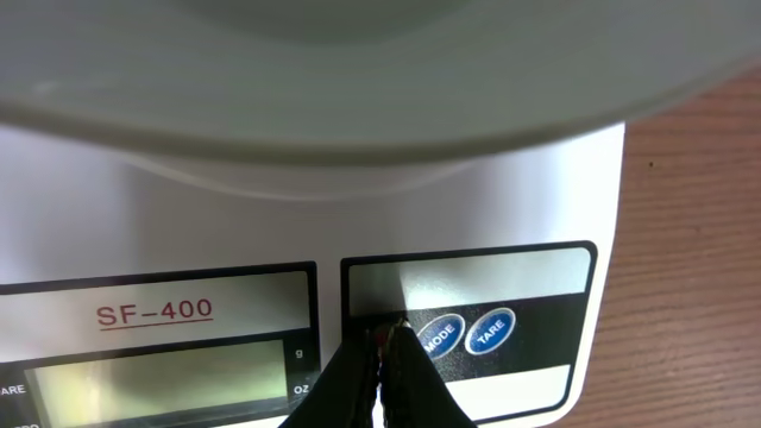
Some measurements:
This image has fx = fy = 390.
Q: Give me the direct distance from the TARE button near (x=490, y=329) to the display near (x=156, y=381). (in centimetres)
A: around 8.1 centimetres
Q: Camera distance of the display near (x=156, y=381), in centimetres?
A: around 8.6 centimetres
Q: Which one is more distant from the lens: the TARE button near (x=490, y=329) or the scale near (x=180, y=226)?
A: the TARE button
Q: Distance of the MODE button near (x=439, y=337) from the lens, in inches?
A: around 3.9 inches
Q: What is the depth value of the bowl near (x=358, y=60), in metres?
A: around 0.085 metres
